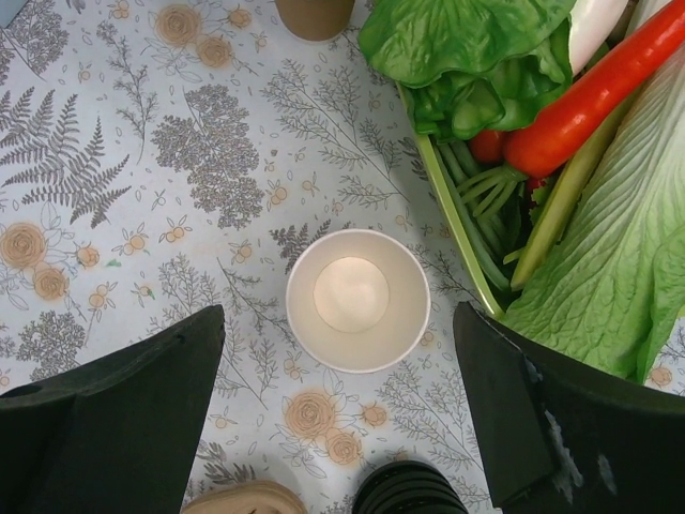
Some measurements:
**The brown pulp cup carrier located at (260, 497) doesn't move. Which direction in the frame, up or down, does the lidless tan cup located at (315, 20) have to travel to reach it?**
down

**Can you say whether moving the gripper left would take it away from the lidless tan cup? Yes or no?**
no

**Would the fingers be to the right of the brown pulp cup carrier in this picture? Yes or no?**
yes

